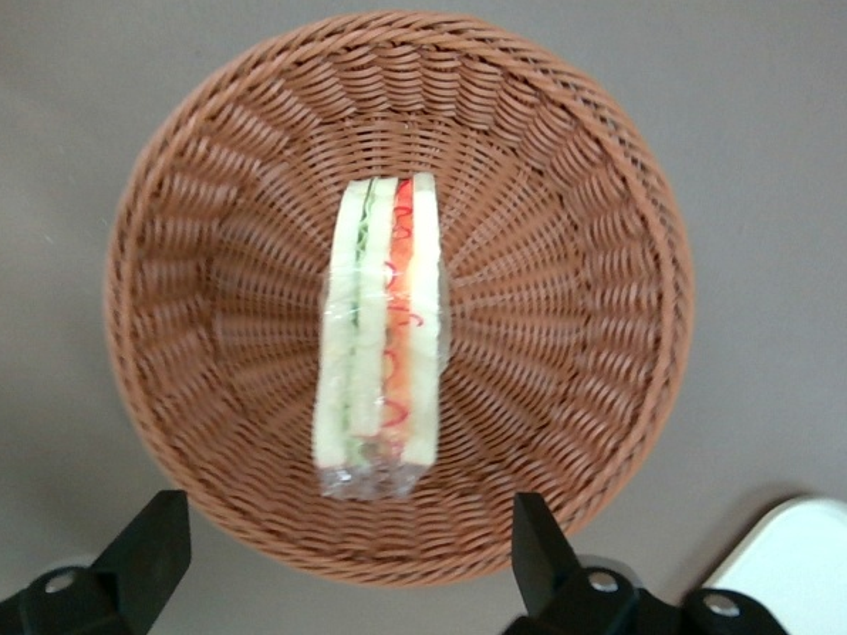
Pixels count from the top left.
### Please find the distance between the sandwich and the gripper's fingertips. Reply in plain English.
The Euclidean distance from the gripper fingertips to the sandwich is 8 cm.

### To get the basket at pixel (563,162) straight ahead of the gripper, up or down in its camera view? Reply in plain English.
In my own camera frame, to point at the basket I have to go up.

### camera to the tray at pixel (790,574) distance pls
Reply in plain English.
From the lens, the tray is about 36 cm away.

### If you want to line up with the tray, is it a left or a right move? Reply in plain English.
The side of the gripper that the tray is on is the right.

### Report the tray's offset above or below the gripper's aim line in the gripper frame. Reply in plain English.
The TCP, moving up or down in the tool frame to center on the tray, needs to go 14 cm down.

### Along the gripper's pointing direction, would the basket lie beyond a 7.6 cm advance? (Y/N)
Y

